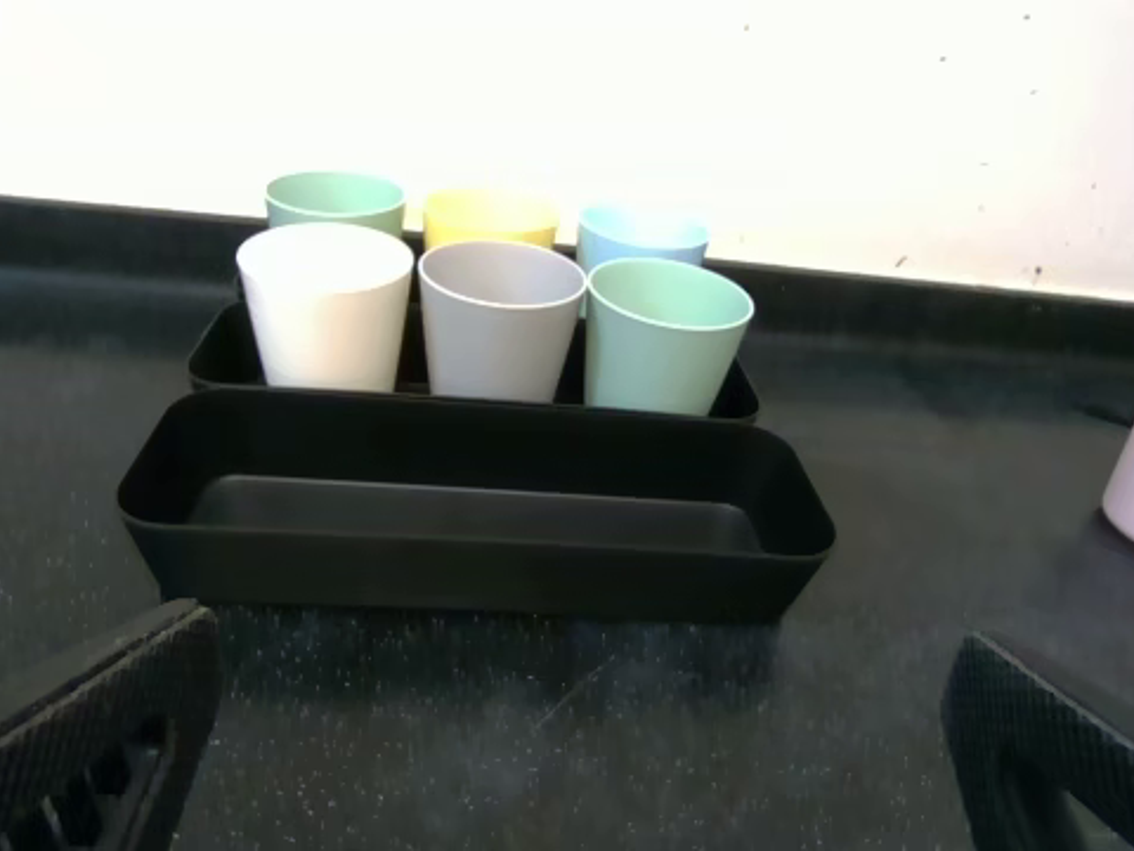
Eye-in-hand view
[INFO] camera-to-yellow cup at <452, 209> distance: 42.4 centimeters
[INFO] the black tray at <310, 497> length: 26.0 centimeters
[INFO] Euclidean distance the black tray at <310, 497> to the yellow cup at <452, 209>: 18.4 centimeters
